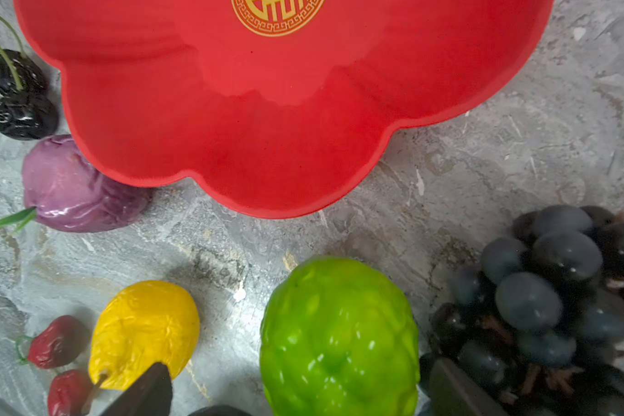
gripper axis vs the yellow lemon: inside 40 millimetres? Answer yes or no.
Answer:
No
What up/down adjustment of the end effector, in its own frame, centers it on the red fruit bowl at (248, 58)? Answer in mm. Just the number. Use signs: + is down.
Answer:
-77
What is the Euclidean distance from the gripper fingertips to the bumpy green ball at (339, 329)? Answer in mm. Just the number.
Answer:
21
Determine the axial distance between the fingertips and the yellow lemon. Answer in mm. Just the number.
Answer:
44
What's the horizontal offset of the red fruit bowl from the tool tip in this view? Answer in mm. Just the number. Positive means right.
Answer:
-27
